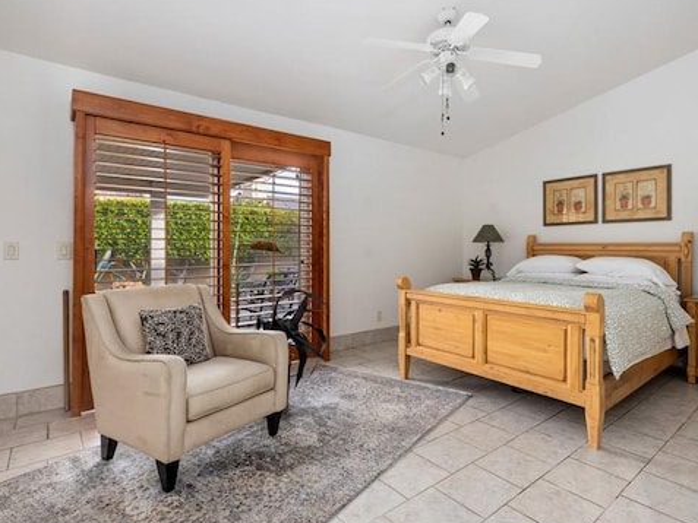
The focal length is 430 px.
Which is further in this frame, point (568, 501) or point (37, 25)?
point (37, 25)

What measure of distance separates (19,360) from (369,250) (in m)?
3.08

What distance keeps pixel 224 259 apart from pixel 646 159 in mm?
4080

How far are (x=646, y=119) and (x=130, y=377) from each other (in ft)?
15.6

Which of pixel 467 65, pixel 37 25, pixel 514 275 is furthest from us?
pixel 514 275

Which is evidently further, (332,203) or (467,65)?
(332,203)

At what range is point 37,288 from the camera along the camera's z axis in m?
3.16

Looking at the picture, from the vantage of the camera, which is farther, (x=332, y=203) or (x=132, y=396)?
(x=332, y=203)

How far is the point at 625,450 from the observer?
2.34 metres

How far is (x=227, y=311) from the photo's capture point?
3686 mm

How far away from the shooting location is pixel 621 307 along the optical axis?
8.77 feet

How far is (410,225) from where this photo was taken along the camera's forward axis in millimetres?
5283

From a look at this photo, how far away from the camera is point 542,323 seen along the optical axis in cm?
267

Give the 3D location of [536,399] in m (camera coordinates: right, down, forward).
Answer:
(1.41, 1.03, 3.13)

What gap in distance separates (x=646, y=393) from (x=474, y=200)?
315 cm

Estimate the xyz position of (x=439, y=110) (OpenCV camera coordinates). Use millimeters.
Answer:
(962, -1590, 4362)

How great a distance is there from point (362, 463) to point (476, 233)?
13.0ft

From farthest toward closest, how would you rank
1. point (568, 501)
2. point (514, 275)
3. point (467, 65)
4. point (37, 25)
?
point (514, 275) > point (467, 65) > point (37, 25) > point (568, 501)

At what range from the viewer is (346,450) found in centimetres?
247

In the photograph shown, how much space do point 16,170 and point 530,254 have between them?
4688mm

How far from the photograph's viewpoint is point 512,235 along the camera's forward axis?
5.16 metres

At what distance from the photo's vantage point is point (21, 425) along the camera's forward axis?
300cm

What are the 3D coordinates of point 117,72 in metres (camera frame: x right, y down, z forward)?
(-1.67, -1.39, 3.28)
